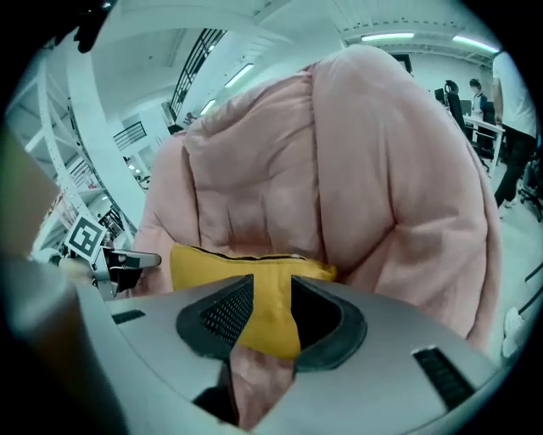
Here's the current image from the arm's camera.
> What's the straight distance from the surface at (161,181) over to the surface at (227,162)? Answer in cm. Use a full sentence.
A straight line from the surface at (161,181) to the surface at (227,162) would be 23.1 centimeters long.
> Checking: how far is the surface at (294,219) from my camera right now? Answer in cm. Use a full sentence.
The surface at (294,219) appears at a camera distance of 21.6 centimeters.
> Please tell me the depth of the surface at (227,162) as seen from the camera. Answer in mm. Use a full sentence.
Looking through the camera, the surface at (227,162) is about 254 millimeters away.
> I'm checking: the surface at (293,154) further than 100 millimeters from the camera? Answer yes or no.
yes
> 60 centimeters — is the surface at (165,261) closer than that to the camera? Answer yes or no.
yes
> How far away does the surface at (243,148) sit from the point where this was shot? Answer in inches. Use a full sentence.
The estimated depth of the surface at (243,148) from the camera is 9.0 inches.
